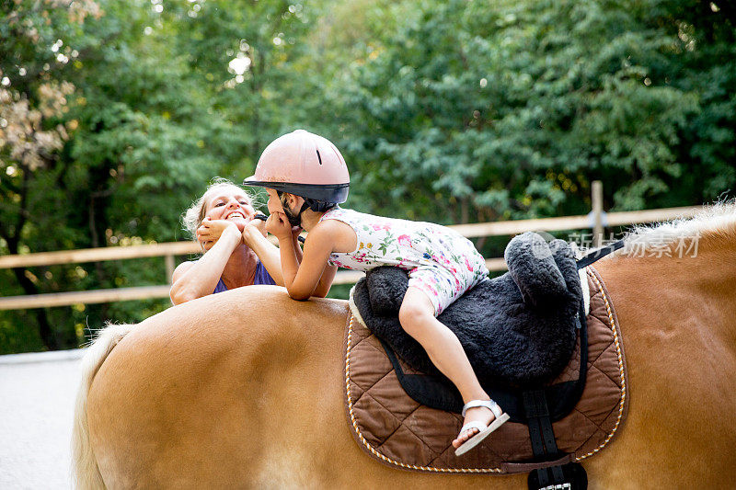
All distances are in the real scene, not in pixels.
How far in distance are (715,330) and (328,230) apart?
1144mm

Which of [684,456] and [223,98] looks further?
[223,98]

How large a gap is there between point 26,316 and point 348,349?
10879mm

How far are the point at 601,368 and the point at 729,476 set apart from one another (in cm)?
42

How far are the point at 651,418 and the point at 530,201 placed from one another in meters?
8.51

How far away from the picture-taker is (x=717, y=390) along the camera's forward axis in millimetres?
1453

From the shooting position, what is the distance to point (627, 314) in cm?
158

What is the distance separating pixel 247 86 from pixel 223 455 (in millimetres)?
9803

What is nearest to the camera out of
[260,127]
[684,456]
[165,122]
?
[684,456]

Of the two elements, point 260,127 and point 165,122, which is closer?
point 165,122

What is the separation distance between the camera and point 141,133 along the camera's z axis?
8.45 metres

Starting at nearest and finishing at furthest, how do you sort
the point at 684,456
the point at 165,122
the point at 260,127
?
the point at 684,456 → the point at 165,122 → the point at 260,127

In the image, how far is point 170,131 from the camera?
854 centimetres

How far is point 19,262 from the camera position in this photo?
691cm

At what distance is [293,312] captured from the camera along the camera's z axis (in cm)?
162

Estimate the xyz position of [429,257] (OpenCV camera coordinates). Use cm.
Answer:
(19, 4, 168)

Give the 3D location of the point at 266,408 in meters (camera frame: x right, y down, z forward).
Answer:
(-0.28, 0.45, 1.50)

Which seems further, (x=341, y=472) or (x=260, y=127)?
(x=260, y=127)

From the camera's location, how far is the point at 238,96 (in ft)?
33.6

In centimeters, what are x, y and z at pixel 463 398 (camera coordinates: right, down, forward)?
(26, 41, 145)

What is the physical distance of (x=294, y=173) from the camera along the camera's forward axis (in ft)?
5.32

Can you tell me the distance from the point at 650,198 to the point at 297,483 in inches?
380

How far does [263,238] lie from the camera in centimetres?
210
